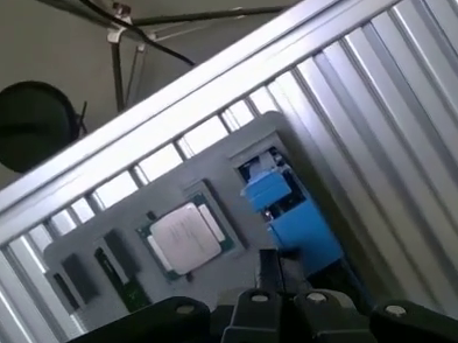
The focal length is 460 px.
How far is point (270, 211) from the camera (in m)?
0.20
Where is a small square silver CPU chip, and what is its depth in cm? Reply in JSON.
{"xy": [184, 240], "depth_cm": 32.5}
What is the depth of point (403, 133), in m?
0.34
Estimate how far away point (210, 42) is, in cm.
111.4
